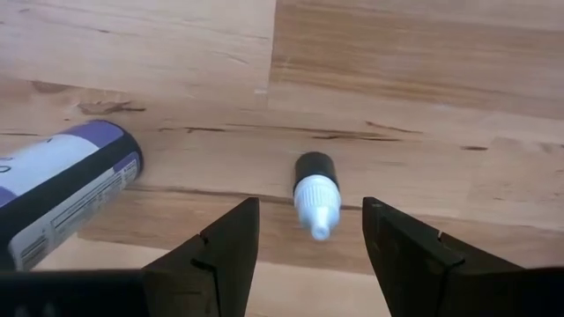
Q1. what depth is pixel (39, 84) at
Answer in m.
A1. 0.126 m.

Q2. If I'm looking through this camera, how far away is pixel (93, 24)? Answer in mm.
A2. 114 mm.

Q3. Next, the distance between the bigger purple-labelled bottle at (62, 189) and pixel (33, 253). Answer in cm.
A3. 2.0 cm.

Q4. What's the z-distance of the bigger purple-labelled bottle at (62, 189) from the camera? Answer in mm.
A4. 93 mm.

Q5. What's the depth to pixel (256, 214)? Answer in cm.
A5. 9.4 cm.

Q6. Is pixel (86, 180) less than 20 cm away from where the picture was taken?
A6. Yes.

